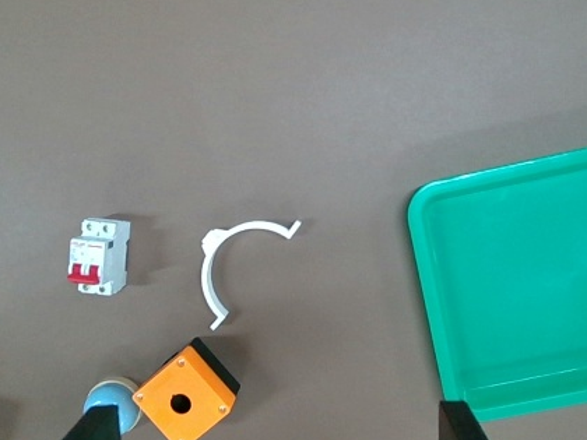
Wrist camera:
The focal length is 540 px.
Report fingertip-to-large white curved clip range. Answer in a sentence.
Measured from the fingertips, the large white curved clip is 17.2in away.

